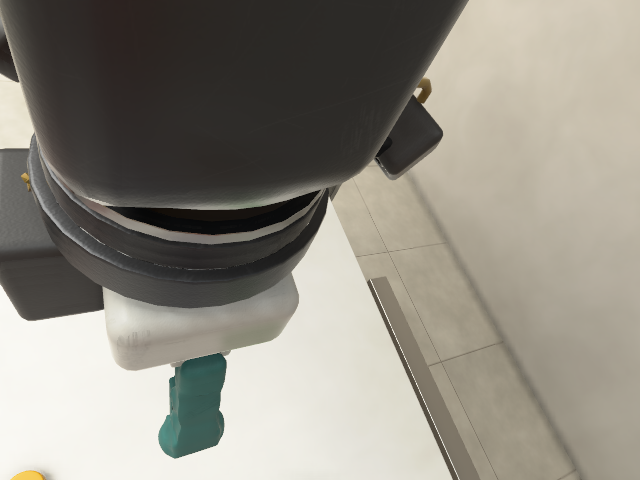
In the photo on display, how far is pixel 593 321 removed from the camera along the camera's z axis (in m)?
1.371

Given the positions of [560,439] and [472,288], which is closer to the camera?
[560,439]

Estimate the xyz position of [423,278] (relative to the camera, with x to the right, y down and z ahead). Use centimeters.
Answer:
(45.0, 16.7, 175.5)

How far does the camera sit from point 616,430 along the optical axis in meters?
1.344

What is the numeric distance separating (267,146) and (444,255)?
6.270ft

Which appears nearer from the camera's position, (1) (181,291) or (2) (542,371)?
(1) (181,291)

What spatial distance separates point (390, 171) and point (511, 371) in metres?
1.758

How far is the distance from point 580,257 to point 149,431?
1464mm

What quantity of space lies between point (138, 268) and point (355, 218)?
5.757 feet

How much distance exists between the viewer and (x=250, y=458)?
1.281ft

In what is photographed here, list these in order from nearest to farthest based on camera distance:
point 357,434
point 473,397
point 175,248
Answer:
point 175,248 < point 357,434 < point 473,397

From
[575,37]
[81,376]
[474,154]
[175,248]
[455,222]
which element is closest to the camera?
[175,248]

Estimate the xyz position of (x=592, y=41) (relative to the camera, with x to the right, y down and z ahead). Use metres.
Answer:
(0.864, -0.629, 1.280)

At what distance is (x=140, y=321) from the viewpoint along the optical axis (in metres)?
0.090

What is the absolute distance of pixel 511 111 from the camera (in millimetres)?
1557

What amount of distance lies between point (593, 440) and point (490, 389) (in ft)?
1.169

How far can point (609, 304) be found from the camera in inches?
51.99

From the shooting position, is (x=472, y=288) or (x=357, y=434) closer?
(x=357, y=434)

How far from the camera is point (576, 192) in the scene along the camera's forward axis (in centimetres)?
137.4

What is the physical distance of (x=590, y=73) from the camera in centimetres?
129.5

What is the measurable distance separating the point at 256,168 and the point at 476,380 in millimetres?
1705

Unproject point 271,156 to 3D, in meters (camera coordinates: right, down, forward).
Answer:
(-0.008, -0.013, 0.063)

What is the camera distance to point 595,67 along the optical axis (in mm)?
1280
